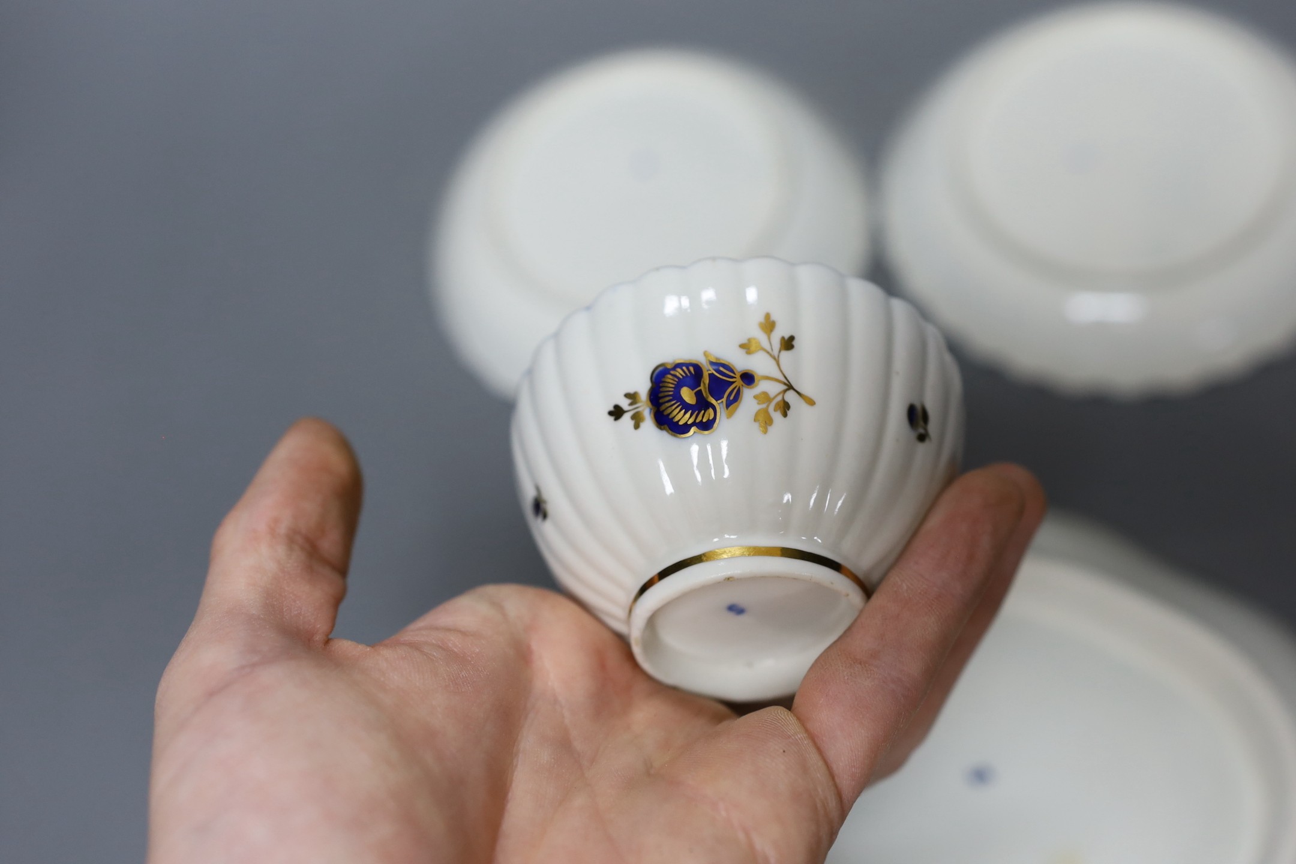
**Which is closer to where the photo was taken from, the porcelain dish @ <734, 460> or the white porcelain saucer @ <631, 194>?**
porcelain dish

**How long is the white porcelain saucer @ <631, 194> from one end to the other? (in centimeters) No need to be exact. Leave out the unit.**
12

**Hey, how wide's the porcelain dish @ <734, 460>? (in centimeters) No need to be exact. Leave out the unit.**
8

**In three-dimensional space, how far apart are the white porcelain saucer @ <631, 194> and the porcelain dish @ <734, 460>? (in centimeters) No need to be exact. Leave out the unit.**
16

